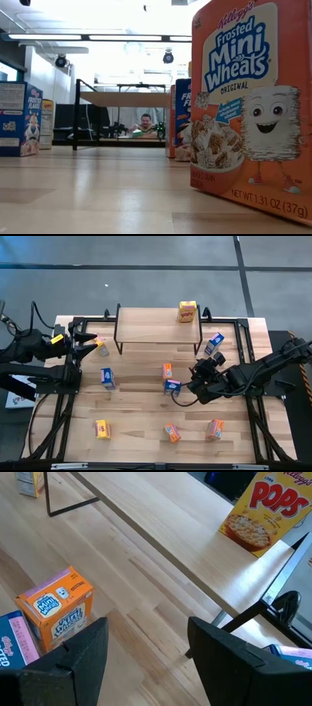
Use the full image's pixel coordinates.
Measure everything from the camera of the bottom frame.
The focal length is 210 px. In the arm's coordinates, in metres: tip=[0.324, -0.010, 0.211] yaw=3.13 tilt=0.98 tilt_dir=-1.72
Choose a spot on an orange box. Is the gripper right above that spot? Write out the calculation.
Orange box: pixel (56, 607)
Going straight down, the gripper lands at: (107, 694)
Offset right in the picture ~ -0.068 m
Offset up in the picture ~ 0.059 m
Picture right, in the arm's axes = (cos(yaw), sin(yaw)) = (cos(3.13), sin(3.13)) = (-1.000, 0.012)
Picture up, in the arm's axes = (-sin(yaw), cos(yaw)) = (-0.012, -1.000)
Move = offset right * picture right + offset up * picture up = -0.068 * (-1.000, 0.012) + 0.059 * (-0.012, -1.000) = (0.067, -0.060) m
Goal = tip + move = (0.324, -0.010) + (0.067, -0.060) = (0.391, -0.070) m
Length of the move = sqrt(0.067**2 + (-0.060)**2) = 0.090 m
Lined up (within 0.02 m)? 0.090 >= 0.02, so no
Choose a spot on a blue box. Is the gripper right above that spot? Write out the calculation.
Blue box: pixel (0, 642)
Going straight down, the gripper lands at: (107, 694)
Offset right in the picture ~ -0.107 m
Offset up in the picture ~ 0.019 m
Picture right, in the arm's axes = (cos(yaw), sin(yaw)) = (cos(3.13), sin(3.13)) = (-1.000, 0.012)
Picture up, in the arm's axes = (-sin(yaw), cos(yaw)) = (-0.012, -1.000)
Move = offset right * picture right + offset up * picture up = -0.107 * (-1.000, 0.012) + 0.019 * (-0.012, -1.000) = (0.107, -0.020) m
Goal = tip + move = (0.324, -0.010) + (0.107, -0.020) = (0.431, -0.030) m
Length of the move = sqrt(0.107**2 + (-0.020)**2) = 0.109 m
Lined up (within 0.02 m)? 0.109 >= 0.02, so no
